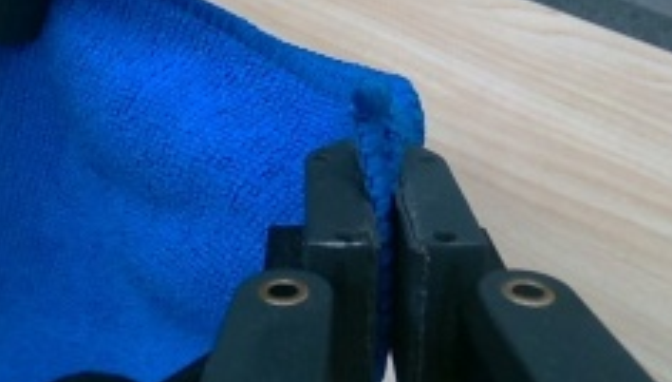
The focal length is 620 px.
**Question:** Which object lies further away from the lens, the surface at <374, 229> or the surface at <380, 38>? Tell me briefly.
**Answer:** the surface at <380, 38>

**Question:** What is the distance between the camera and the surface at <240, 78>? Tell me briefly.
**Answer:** About 139 millimeters.

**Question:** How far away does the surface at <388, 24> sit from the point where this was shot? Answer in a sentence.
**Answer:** Its depth is about 343 millimeters.

